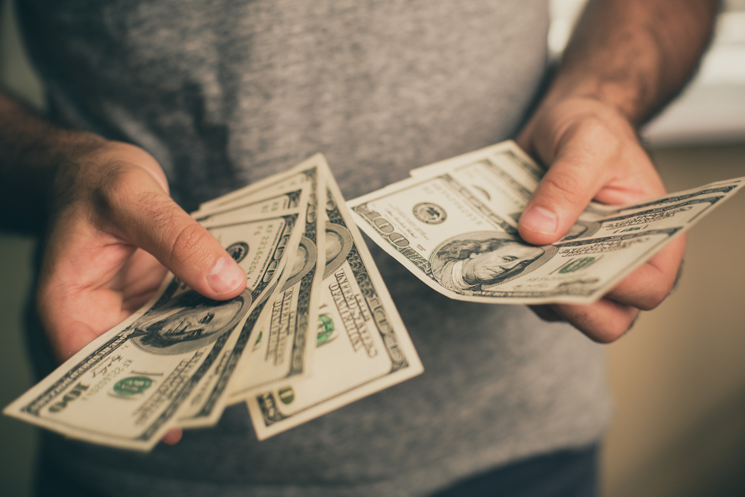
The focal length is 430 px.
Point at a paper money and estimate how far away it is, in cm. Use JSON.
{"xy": [343, 335], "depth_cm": 19.1}
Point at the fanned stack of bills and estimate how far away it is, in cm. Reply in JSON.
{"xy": [248, 336], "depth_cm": 17.2}
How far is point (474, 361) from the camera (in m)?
0.27
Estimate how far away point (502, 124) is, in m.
0.28
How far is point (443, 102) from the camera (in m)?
0.25
